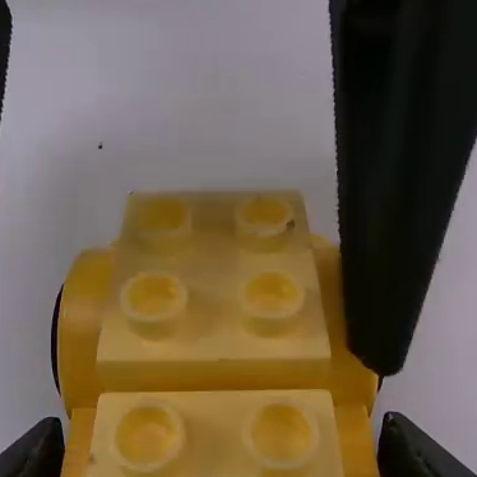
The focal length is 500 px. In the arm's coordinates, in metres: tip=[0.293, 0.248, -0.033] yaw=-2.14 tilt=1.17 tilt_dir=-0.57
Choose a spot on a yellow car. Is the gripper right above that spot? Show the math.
Yellow car: at (214, 332)
Going straight down, the gripper lands at: (224, 445)
Gap right in the image ≈ 0.000 m
Gap up in the image ≈ 0.004 m
Image right, in the arm's axes = (cos(yaw), sin(yaw)) = (cos(-2.14), sin(-2.14)) = (-0.539, -0.842)
Image up, in the arm's axes = (-sin(yaw), cos(yaw)) = (0.842, -0.539)
Move = gap right · image right + gap up · image up = 0.000 · (-0.539, -0.842) + 0.004 · (0.842, -0.539) = (0.003, -0.002) m
Target = tip + move = (0.293, 0.248) + (0.003, -0.002) = (0.296, 0.246) m
Length of the move = √(0.003² + (-0.002)²) = 0.004 m
Lined up (within 0.02 m)? 0.004 < 0.02, so yes
